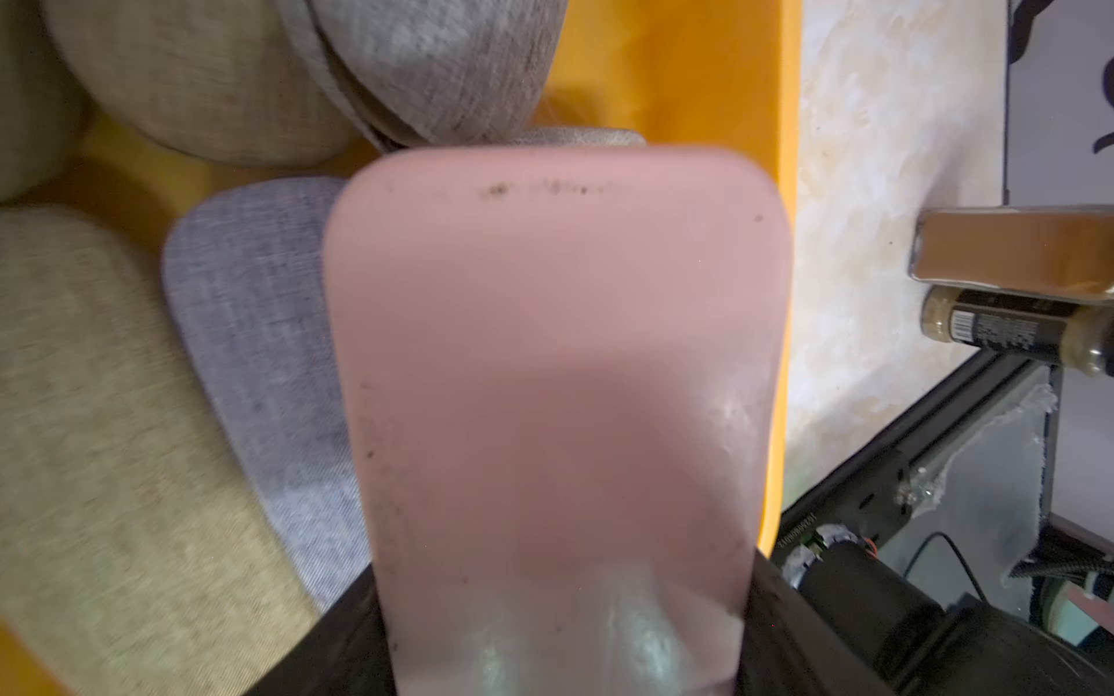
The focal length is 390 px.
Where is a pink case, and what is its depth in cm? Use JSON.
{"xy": [589, 494], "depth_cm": 6.1}
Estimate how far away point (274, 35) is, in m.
0.09
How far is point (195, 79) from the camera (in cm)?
8.6
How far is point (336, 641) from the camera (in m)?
0.07
